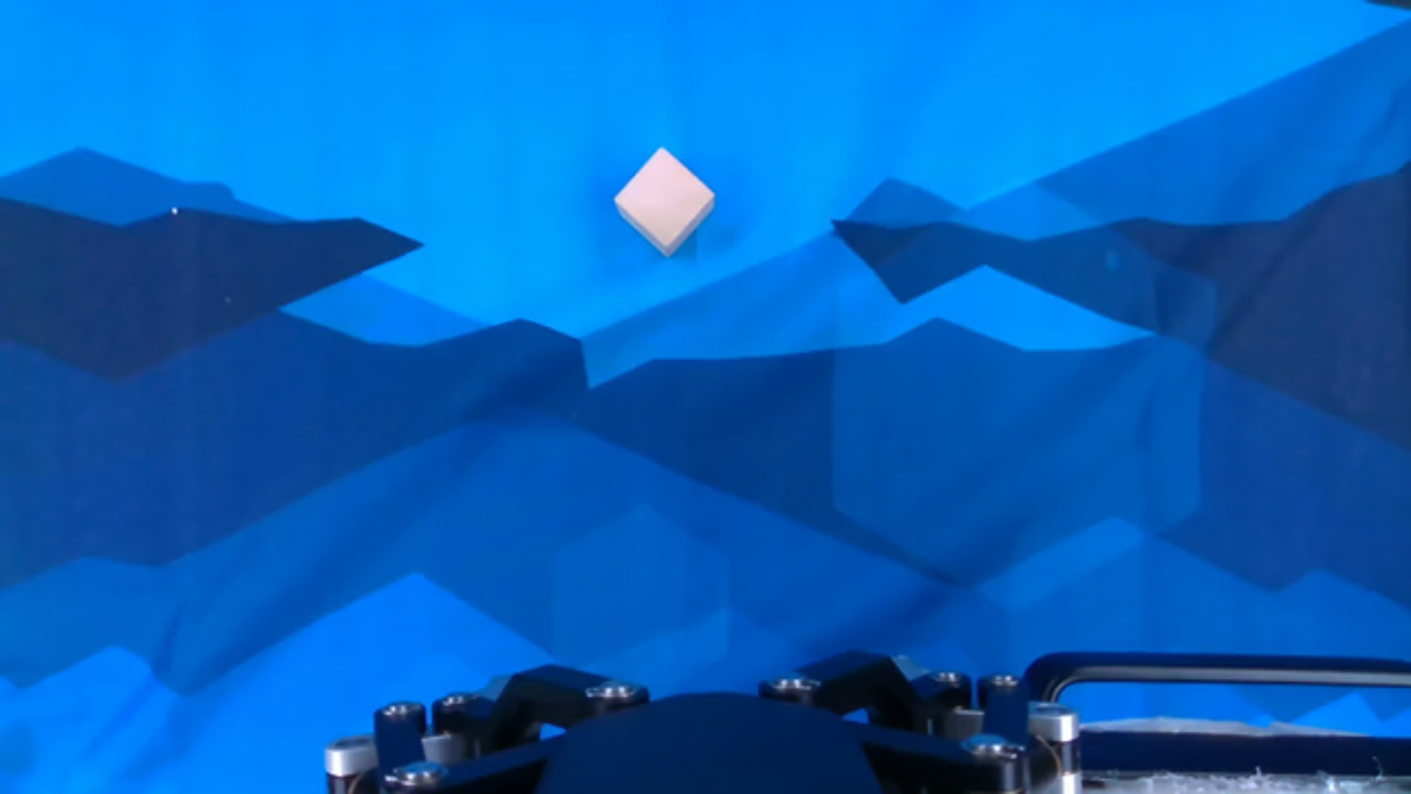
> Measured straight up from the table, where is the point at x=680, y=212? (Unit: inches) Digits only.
1.1
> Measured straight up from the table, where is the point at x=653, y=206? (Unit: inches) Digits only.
1.0
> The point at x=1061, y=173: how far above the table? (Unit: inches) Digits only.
0.0
